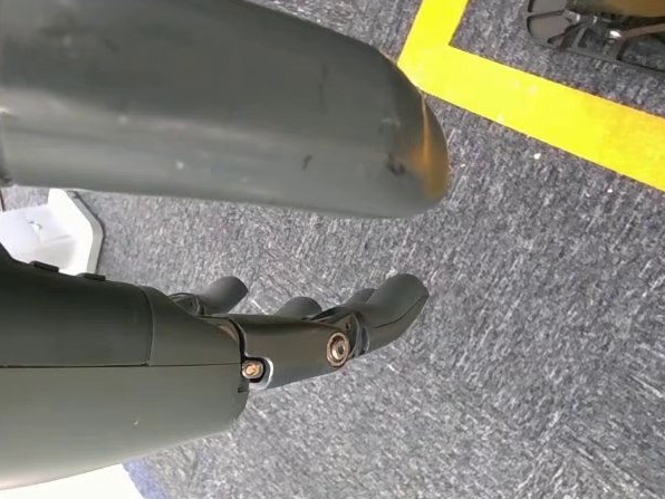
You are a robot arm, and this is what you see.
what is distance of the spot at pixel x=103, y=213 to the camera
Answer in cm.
It's about 123.6 cm away.
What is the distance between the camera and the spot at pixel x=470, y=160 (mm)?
The spot at pixel x=470, y=160 sits about 579 mm away.
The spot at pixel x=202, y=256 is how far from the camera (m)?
I'd estimate 0.944 m.
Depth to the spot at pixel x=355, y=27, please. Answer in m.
Around 0.671 m.
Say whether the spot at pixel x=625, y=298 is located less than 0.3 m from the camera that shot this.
No
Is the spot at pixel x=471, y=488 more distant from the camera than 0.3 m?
Yes
